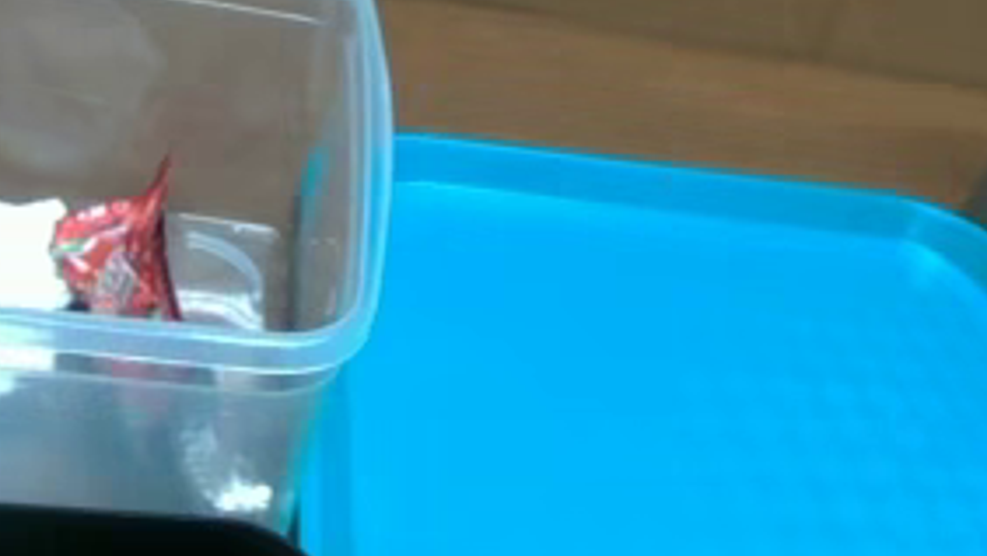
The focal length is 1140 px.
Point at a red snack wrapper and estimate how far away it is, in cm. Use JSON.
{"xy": [110, 239], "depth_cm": 36.6}
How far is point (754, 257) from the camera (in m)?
0.464
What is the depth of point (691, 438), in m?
0.363
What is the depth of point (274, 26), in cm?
36.8
